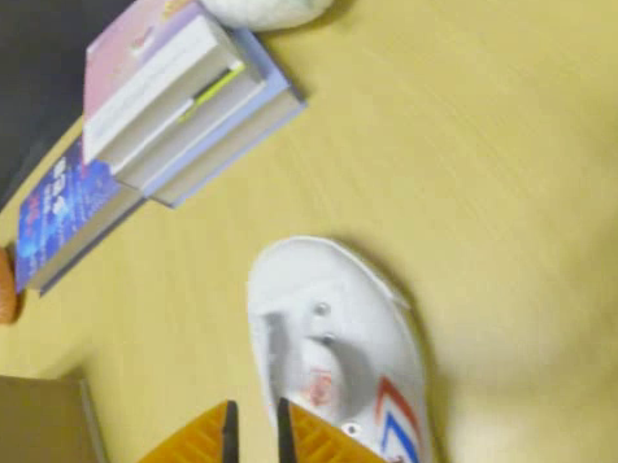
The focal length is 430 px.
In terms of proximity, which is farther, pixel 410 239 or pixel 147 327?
pixel 147 327

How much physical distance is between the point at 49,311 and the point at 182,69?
0.40 m

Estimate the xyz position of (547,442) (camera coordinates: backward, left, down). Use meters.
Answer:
(-0.179, -0.136, 0.129)

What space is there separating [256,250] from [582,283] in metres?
0.23

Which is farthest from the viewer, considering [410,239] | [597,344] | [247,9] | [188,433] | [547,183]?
[247,9]

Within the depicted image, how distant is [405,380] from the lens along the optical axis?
0.19 m

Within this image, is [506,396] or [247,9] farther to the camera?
[247,9]

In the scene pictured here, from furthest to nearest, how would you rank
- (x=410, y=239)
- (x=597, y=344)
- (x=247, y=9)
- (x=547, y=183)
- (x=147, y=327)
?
(x=147, y=327) → (x=247, y=9) → (x=410, y=239) → (x=547, y=183) → (x=597, y=344)

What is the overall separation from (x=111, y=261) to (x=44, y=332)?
0.18 m

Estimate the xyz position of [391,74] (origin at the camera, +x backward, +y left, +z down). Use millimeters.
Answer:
(-302, -66, -137)

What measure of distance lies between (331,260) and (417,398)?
10.0cm

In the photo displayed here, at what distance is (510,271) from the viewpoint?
0.719 ft

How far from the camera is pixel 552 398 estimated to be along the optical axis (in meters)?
0.18

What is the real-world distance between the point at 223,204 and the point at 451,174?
0.19 metres

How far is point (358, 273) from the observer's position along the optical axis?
231mm

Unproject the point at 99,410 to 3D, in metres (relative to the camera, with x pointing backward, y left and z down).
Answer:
(-0.363, 0.211, 0.212)

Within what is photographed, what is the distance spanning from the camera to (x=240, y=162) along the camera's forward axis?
0.36 m

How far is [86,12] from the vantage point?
533 mm

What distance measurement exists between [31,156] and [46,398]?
633 mm

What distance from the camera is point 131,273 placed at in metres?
0.39

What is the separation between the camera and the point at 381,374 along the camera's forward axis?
196 mm

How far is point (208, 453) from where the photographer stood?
4.07 inches

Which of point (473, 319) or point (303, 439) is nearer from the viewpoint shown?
point (303, 439)
